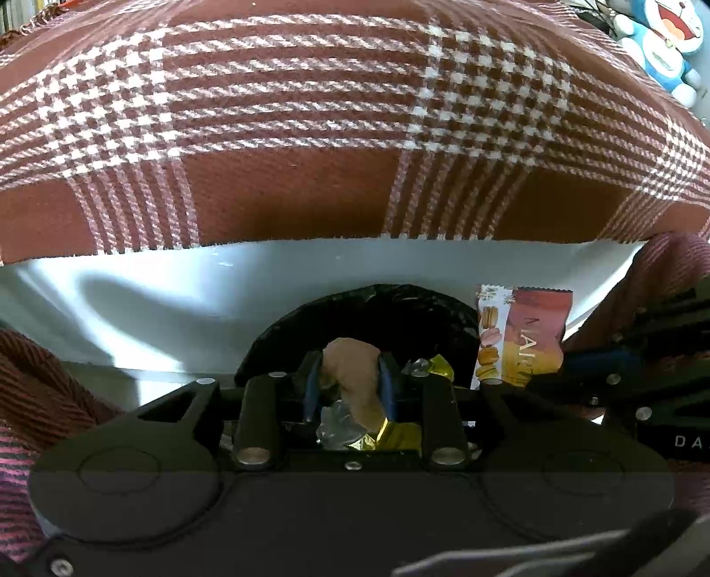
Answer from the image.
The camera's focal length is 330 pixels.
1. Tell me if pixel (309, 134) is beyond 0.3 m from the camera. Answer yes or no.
No.
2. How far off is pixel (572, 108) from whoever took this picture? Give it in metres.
Around 0.138 m.
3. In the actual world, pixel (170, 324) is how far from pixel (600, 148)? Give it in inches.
Around 20.4 in.
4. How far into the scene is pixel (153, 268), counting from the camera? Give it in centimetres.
Around 31.4 cm.
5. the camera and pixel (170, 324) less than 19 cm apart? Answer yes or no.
No.
